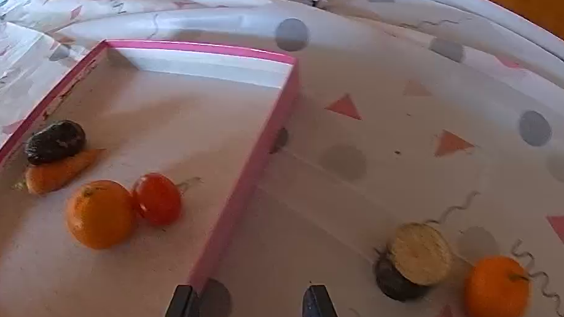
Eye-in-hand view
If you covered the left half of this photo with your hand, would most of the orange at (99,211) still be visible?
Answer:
no
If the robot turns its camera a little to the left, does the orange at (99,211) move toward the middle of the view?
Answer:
yes
